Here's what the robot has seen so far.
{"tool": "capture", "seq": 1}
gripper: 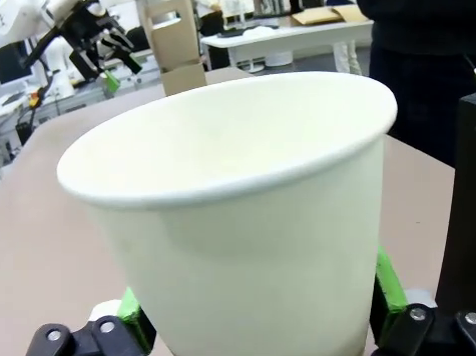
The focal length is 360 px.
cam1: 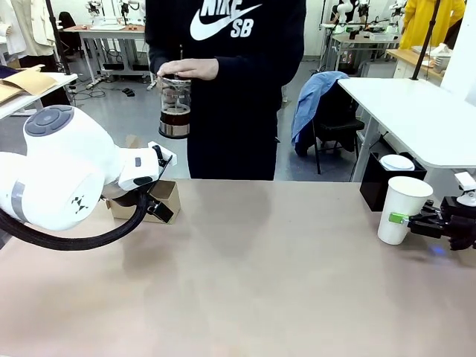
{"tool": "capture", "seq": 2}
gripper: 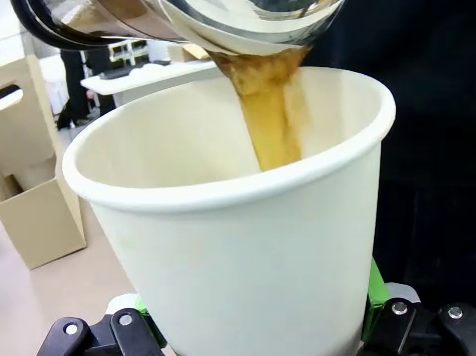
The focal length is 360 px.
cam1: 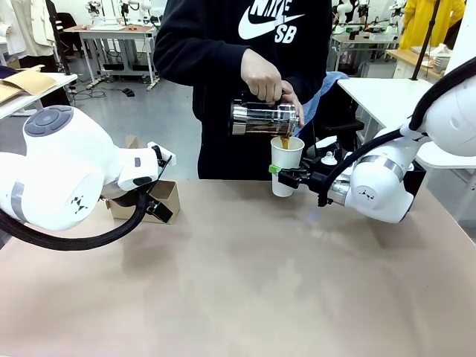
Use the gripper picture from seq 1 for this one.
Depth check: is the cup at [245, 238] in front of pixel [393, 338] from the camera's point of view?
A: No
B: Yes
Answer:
B: Yes
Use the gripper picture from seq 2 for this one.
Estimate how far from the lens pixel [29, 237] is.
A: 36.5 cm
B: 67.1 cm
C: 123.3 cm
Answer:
A: 36.5 cm
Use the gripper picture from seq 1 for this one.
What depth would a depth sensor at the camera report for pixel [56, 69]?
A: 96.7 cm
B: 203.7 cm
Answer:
B: 203.7 cm
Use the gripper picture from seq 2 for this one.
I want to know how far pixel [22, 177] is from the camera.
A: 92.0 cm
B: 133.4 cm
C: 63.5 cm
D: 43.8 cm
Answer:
D: 43.8 cm
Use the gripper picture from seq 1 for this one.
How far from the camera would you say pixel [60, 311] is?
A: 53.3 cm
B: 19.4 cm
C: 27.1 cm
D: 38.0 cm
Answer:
C: 27.1 cm
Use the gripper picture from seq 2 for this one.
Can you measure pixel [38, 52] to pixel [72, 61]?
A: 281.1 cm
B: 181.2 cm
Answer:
B: 181.2 cm
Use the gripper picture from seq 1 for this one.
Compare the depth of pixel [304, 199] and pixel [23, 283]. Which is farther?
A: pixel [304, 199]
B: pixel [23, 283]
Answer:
B: pixel [23, 283]
